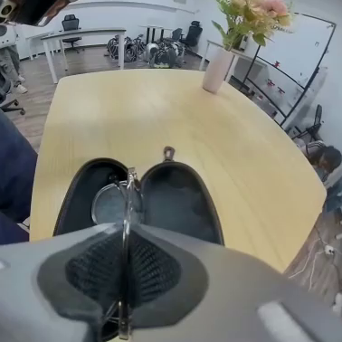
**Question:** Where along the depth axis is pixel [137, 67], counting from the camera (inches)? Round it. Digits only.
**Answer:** 93

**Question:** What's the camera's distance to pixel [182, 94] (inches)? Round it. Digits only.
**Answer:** 13

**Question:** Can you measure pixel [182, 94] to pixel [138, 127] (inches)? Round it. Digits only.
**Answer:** 8

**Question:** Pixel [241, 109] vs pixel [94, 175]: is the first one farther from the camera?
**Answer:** Yes

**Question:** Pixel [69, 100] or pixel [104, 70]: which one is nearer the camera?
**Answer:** pixel [69, 100]

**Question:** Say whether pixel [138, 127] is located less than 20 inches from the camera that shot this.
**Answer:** Yes

